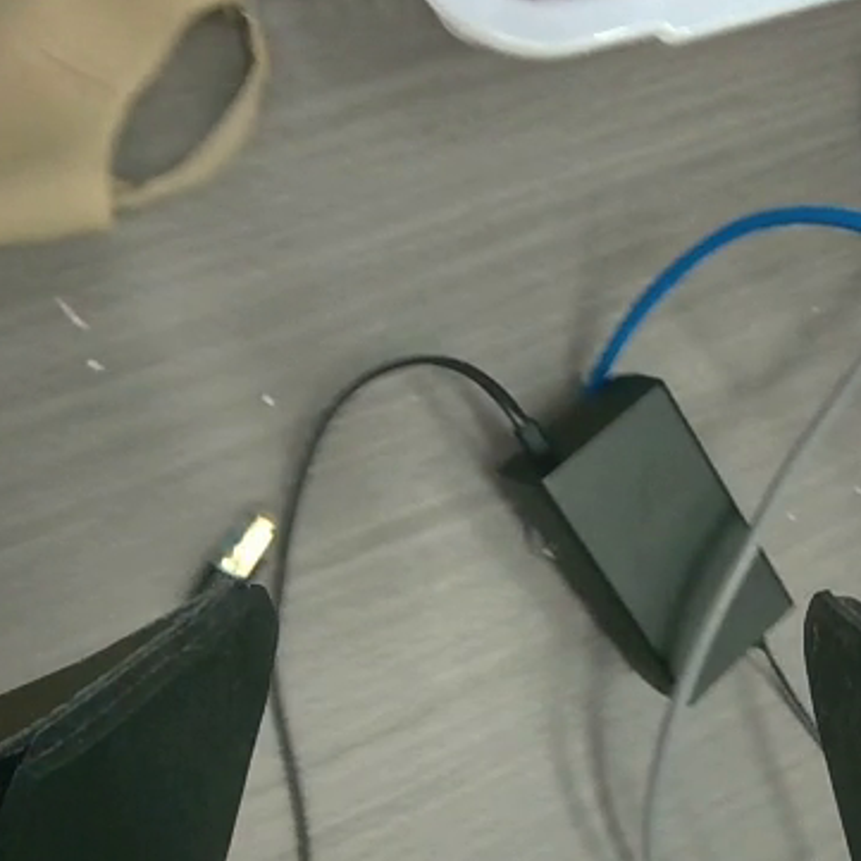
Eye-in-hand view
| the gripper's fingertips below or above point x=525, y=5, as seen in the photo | below |
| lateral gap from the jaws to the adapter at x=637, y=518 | right: 0.03 m |
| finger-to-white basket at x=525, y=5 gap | 0.17 m |
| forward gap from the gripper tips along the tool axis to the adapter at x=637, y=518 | 0.11 m |
